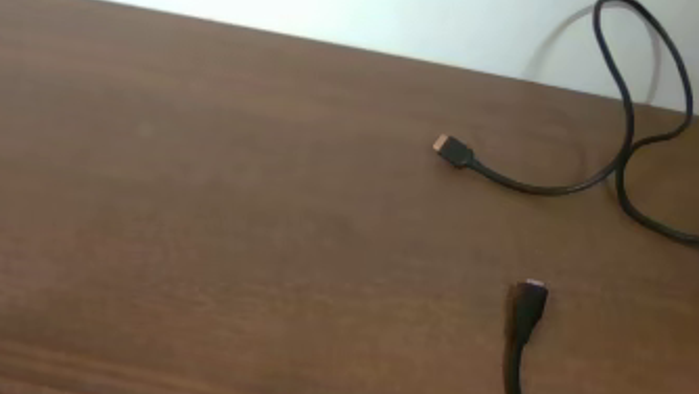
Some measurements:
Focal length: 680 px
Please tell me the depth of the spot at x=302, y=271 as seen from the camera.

Looks like 367 millimetres.

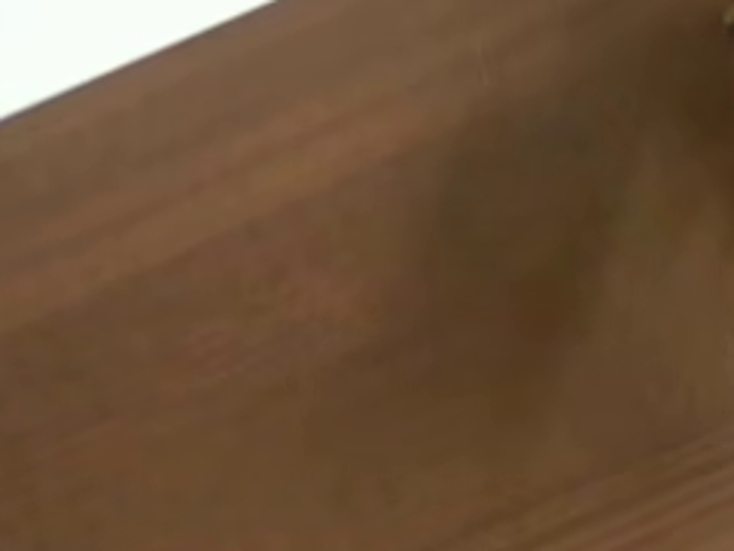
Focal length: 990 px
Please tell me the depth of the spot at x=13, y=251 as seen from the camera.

Looks like 633 millimetres.

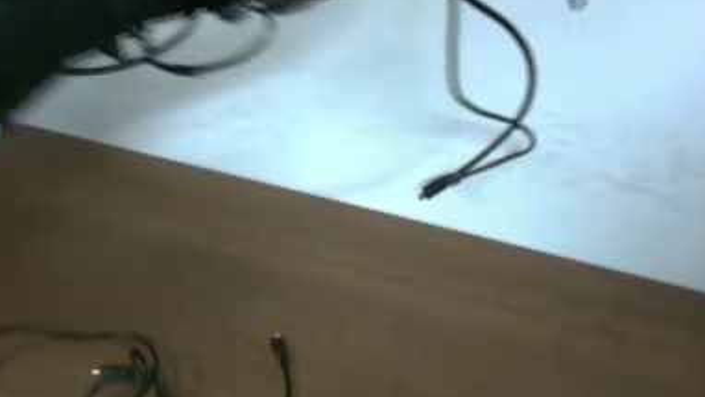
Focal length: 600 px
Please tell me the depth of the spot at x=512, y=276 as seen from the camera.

Looks like 783 millimetres.

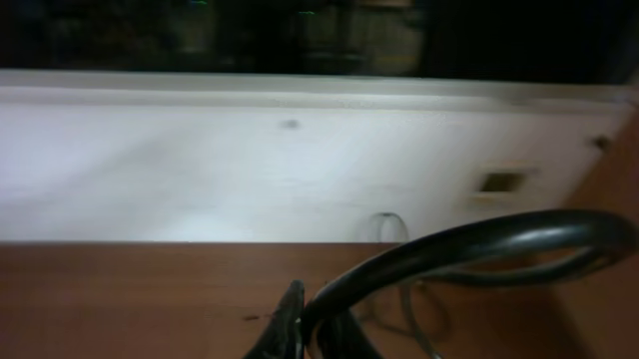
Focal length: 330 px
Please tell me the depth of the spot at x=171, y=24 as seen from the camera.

Looks like 553 millimetres.

